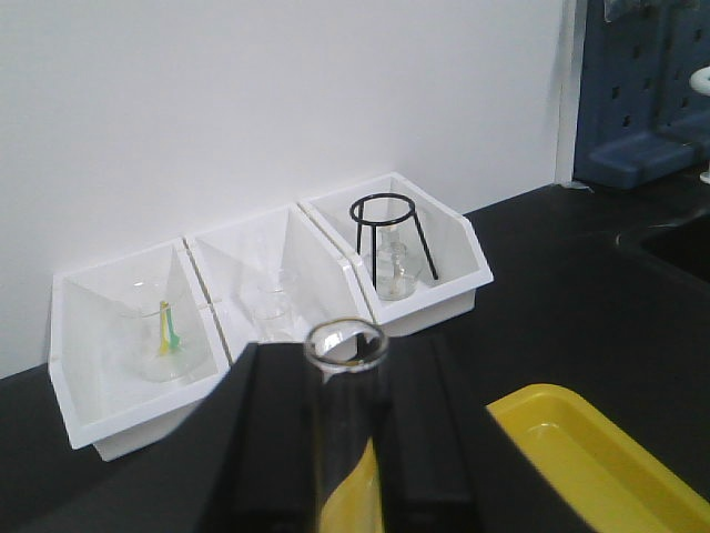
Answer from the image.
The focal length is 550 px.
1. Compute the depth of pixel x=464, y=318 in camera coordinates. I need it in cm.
67.1 cm
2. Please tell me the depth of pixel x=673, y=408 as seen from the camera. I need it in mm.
522 mm
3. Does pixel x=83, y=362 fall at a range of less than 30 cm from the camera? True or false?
false
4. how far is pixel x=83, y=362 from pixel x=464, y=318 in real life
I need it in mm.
438 mm
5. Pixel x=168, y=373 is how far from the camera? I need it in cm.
64.0 cm
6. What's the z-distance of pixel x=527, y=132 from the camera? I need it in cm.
87.8 cm
